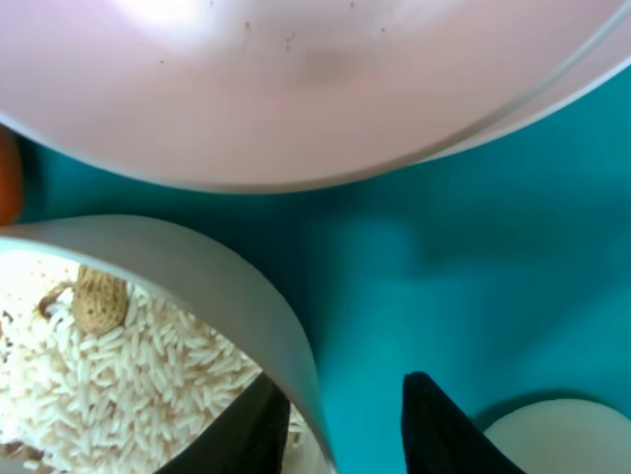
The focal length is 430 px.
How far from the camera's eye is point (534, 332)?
0.390ft

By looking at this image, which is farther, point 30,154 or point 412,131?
point 30,154

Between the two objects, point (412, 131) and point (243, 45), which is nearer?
point (412, 131)

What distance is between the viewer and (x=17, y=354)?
11.8 centimetres

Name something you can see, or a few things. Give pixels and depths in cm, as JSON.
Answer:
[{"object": "rice bowl", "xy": [195, 261], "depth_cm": 9.2}]

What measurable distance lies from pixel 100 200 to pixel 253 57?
0.191ft

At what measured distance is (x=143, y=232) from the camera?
9.7cm

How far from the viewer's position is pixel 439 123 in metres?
0.065

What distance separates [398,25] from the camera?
0.090m

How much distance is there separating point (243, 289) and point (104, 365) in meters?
0.044

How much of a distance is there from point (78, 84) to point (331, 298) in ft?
0.258

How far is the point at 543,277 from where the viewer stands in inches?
4.44

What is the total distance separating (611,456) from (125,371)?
0.121 m

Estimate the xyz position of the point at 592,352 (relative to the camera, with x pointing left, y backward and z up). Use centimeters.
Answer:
(-8.2, -11.9, -3.4)

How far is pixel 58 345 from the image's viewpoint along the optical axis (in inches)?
4.47

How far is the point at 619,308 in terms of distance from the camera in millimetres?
113

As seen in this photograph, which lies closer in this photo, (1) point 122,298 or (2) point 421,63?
(2) point 421,63

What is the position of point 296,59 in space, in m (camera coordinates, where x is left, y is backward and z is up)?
(0.004, -0.095, 0.039)
